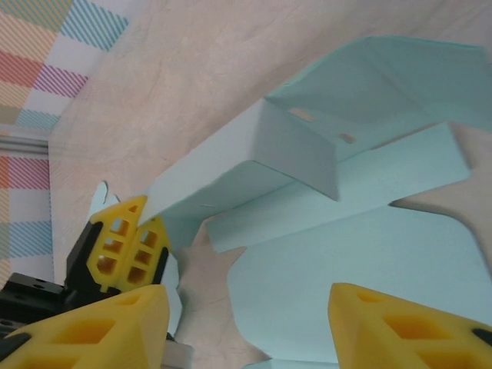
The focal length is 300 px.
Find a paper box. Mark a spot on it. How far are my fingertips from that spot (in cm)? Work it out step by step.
Where the fingertips would meet: pixel (247, 299), depth ≈ 9.3 cm
Paper box: pixel (307, 154), depth ≈ 14.4 cm
Forward = object depth - fingertip depth = 14.4 - 9.3 = 5.1 cm
Right of the fingertips ≈ 3.0 cm
Down from the fingertips ≈ -5.0 cm
Distance = √(forward² + right² + down²) = √(5.1² + 3.0² + (-5.0)²) = 7.7 cm
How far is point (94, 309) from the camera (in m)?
0.07
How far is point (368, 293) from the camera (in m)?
0.08
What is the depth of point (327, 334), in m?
0.23
